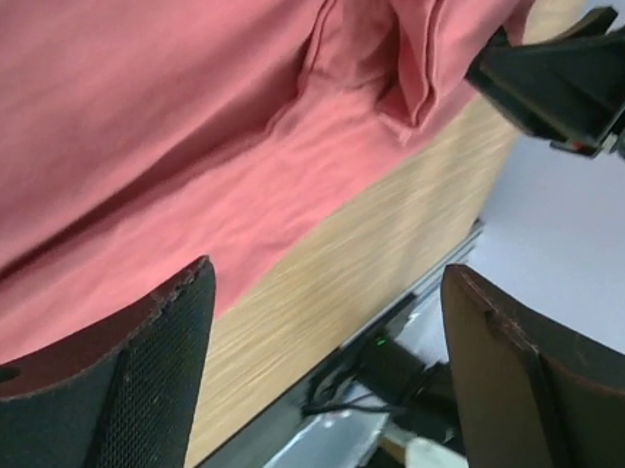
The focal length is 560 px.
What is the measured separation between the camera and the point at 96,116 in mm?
169

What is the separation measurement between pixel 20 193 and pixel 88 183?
0.021 metres

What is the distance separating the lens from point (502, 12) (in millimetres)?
323

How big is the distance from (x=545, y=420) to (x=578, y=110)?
0.283 metres

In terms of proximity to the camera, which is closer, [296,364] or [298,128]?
[298,128]

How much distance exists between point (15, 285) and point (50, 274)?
11mm

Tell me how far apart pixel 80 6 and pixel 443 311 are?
4.85 inches

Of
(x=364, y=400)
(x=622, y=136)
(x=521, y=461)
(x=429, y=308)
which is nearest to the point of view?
(x=521, y=461)

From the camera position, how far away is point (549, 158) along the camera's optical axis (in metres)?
0.717

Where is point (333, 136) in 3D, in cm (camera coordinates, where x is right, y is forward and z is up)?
(1.1, 28.7, 5.0)

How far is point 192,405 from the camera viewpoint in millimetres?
131

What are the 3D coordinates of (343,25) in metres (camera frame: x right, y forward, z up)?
(0.013, 0.233, 0.089)

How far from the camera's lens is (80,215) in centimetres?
18.4

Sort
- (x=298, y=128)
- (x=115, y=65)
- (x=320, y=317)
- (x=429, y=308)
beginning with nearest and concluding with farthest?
(x=115, y=65), (x=298, y=128), (x=320, y=317), (x=429, y=308)

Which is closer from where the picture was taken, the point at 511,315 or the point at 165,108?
the point at 511,315

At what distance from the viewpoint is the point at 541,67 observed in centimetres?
30.9

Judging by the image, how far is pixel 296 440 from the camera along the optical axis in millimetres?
603

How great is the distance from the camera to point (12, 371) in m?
0.078

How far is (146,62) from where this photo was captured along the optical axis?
0.171 m

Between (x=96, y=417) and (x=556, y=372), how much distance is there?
0.062 metres

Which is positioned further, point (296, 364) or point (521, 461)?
point (296, 364)

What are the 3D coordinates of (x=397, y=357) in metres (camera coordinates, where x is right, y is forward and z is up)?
(0.090, 0.594, -0.128)

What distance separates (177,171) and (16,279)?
0.063 m
